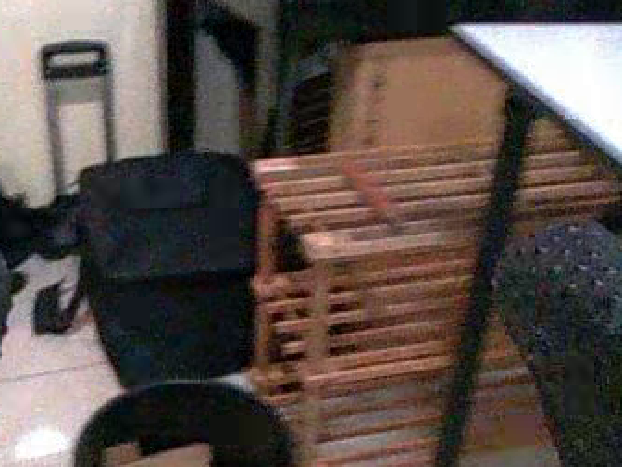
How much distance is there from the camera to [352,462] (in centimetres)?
102.8

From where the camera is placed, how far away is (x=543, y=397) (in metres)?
0.10

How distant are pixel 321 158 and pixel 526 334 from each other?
0.85 metres

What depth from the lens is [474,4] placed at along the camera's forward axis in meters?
0.96

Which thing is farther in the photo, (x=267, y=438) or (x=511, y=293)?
(x=267, y=438)

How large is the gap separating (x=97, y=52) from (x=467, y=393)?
0.94 metres

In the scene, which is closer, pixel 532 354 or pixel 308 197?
pixel 532 354

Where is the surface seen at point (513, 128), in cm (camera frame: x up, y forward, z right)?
(9.0, 67.2, 17.1)

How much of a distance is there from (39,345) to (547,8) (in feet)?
3.01

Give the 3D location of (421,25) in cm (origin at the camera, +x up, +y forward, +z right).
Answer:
(25.7, 94.5, 13.3)

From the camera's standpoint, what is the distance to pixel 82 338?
1.25 m

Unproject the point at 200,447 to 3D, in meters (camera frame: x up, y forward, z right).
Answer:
(-0.254, 0.902, -0.133)

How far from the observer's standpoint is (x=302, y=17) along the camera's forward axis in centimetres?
88.7

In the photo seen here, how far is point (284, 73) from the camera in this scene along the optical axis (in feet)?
3.03

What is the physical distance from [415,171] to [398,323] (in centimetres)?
19.2

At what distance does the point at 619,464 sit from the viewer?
0.09 meters

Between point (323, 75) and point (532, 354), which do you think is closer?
point (532, 354)

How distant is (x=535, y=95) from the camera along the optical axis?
1.925 ft

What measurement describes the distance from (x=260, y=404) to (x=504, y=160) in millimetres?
379

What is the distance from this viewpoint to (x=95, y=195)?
1253mm

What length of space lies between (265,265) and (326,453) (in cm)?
26.4
